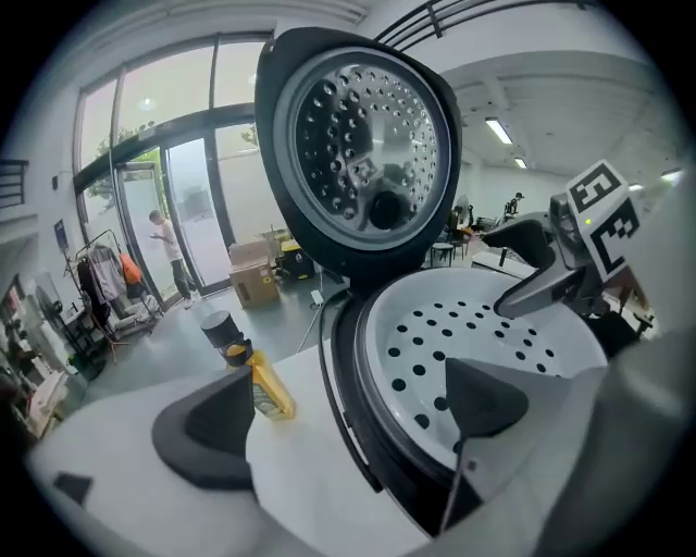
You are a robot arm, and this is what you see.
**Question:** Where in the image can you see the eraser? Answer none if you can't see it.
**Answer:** none

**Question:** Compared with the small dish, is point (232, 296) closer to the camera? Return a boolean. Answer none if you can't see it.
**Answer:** none

